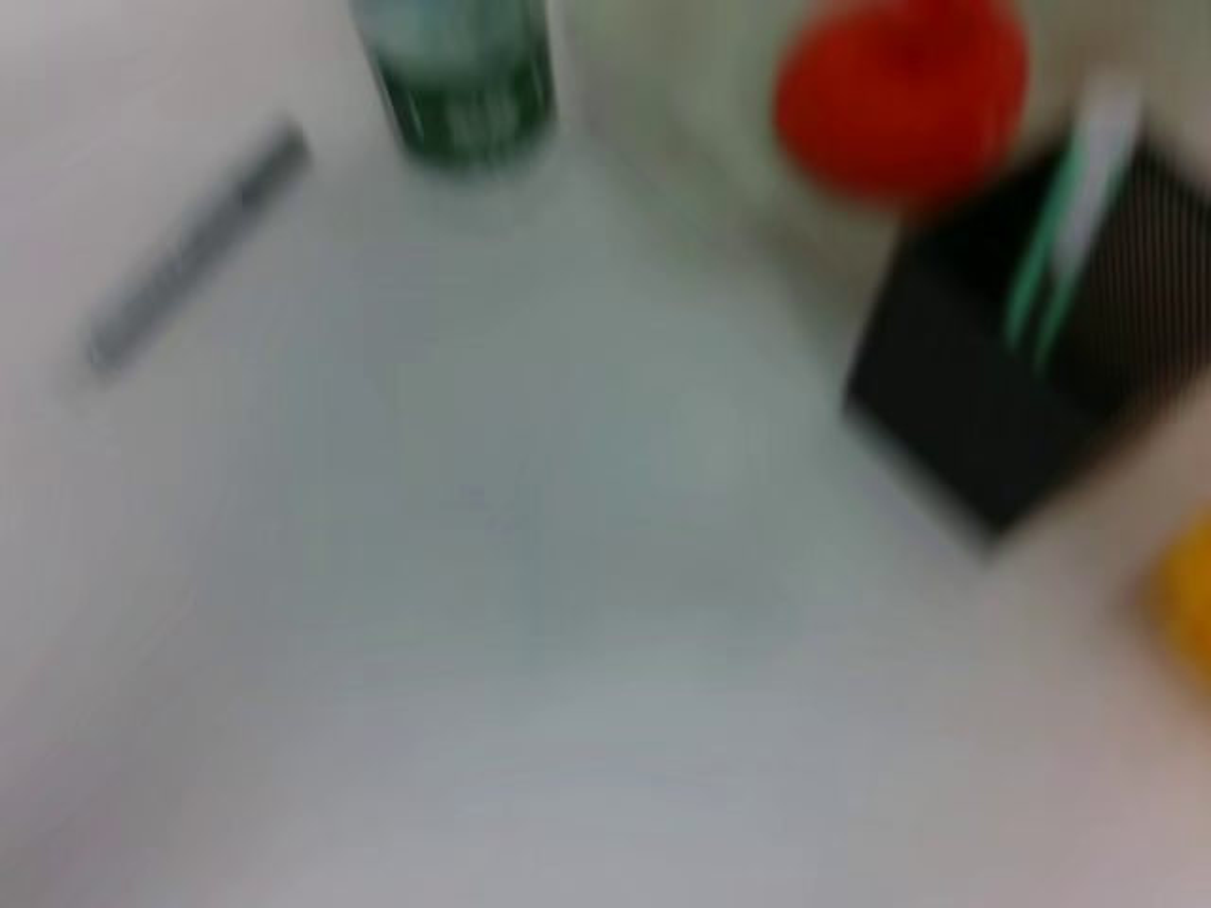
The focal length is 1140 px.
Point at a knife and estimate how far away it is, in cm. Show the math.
Pixel: (197, 248)
Edges: (89, 361), (301, 135)
Size in pixels = √((301 - 89)² + (361 - 135)²) = 310 px
True size ≈ 10.6 cm
Distance = focal length · true size / size in pixels = 1140 · 10.6 / 310 = 39.0 cm
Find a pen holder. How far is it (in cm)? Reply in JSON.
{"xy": [1022, 367], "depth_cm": 27.7}
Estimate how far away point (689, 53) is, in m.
0.395
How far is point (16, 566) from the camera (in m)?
0.355
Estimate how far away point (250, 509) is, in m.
0.357
